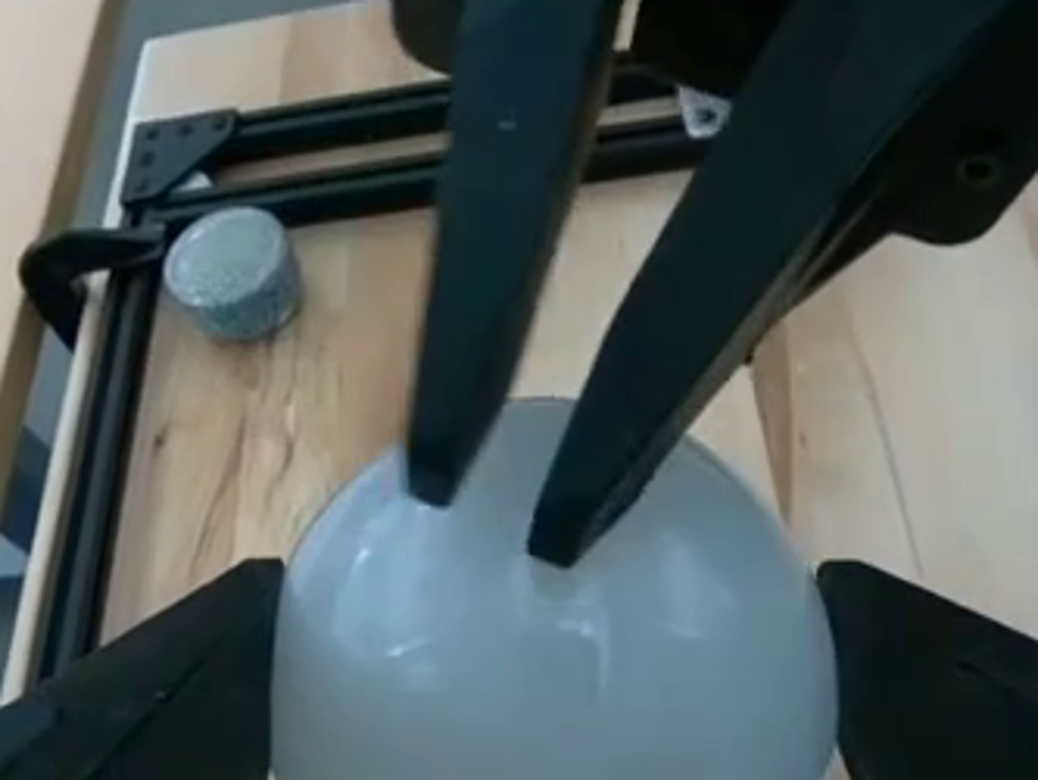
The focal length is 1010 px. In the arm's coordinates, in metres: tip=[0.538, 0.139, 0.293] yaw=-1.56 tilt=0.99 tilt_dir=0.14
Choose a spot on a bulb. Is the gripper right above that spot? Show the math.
Bulb: pixel (547, 684)
Where the gripper would land: (557, 603)
Gap right in the image ≈ 0.000 m
Gap up in the image ≈ -0.014 m
Image right, in the arm's axes = (cos(yaw), sin(yaw)) = (cos(-1.56), sin(-1.56)) = (0.011, -1.000)
Image up, in the arm's axes = (-sin(yaw), cos(yaw)) = (1.000, 0.011)
Move = gap right * image right + gap up * image up = 0.000 * (0.011, -1.000) + (-0.014) * (1.000, 0.011) = (-0.014, 0.000) m
Target = tip + move = (0.538, 0.139) + (-0.014, 0.000) = (0.524, 0.139) m
Distance to move = sqrt((-0.014)^2 + 0.000^2) = 0.014 m
Lined up (within 0.02 m)? 0.014 < 0.02, so yes
